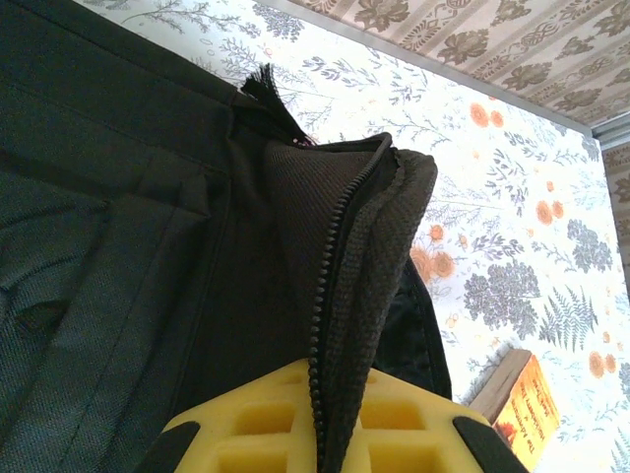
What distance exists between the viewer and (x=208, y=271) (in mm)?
275

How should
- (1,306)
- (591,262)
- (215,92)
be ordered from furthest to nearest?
1. (591,262)
2. (215,92)
3. (1,306)

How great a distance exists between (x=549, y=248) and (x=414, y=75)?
32.5cm

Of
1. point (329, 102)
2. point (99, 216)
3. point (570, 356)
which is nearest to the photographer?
point (99, 216)

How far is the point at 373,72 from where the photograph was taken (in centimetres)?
46.4

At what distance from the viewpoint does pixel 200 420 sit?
0.217 ft

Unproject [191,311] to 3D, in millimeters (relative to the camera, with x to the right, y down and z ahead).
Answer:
(-87, 51, 263)

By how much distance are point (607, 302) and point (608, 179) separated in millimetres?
276

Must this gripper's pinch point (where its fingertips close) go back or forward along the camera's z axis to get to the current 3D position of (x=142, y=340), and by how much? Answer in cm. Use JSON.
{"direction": "forward", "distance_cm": 14.6}

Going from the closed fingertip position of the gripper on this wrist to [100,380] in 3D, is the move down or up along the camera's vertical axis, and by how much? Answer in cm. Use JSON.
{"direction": "down", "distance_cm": 5.0}

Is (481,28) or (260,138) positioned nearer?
(260,138)

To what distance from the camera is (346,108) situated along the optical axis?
43.1cm

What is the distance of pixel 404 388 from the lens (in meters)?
0.074

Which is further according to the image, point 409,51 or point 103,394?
point 409,51

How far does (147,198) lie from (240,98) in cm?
11.8

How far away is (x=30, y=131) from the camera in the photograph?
0.830 feet

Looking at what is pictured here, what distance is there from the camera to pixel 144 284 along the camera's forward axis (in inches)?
9.82

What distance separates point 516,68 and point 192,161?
52.3cm

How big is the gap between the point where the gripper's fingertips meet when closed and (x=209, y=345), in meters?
0.184

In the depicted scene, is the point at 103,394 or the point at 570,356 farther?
the point at 570,356

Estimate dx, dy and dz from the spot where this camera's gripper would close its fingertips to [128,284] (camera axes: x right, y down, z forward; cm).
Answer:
(-12.4, -0.4, 15.2)

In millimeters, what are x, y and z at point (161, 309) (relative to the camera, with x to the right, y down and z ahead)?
(-103, 48, 251)

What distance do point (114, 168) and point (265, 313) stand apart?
5.84 inches

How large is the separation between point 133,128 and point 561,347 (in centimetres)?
59.2

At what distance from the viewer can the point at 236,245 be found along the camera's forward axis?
0.283 meters

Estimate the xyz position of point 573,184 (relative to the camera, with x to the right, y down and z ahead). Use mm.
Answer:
(429, -88, 639)

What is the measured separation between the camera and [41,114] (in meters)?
0.259
